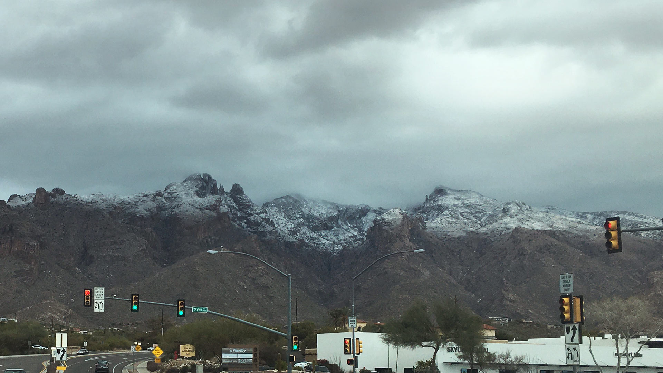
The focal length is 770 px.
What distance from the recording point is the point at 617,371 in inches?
2483

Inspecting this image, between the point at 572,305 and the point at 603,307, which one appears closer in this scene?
the point at 572,305

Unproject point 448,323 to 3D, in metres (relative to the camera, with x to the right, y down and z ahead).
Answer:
(12.09, 14.08, 79.50)

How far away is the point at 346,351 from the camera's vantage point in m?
58.5

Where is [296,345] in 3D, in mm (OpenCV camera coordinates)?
(-2232, 10251, 49594)

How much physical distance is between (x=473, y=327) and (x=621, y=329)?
1465cm

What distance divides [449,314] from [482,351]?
4917 millimetres

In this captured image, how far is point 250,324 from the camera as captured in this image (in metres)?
45.4

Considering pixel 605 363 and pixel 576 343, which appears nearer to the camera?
pixel 576 343

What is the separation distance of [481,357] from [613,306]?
576 inches

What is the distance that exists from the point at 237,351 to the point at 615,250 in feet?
158

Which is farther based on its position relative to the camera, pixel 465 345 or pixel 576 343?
pixel 465 345

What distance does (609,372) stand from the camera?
7850 centimetres

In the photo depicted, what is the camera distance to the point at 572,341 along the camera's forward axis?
31.2m

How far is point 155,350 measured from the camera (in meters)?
70.0

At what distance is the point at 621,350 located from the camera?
78.4 metres

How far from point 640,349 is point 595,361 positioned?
5306mm

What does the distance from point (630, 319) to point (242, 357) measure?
34407 mm

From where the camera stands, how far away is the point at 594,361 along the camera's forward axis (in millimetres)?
66625

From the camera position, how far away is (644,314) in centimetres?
7169

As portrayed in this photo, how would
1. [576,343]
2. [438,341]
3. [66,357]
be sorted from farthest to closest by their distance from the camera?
[438,341] → [66,357] → [576,343]

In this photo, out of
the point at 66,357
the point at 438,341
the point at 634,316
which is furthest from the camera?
the point at 438,341

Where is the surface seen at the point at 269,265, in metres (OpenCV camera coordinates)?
(-3.91, 4.95, 48.41)
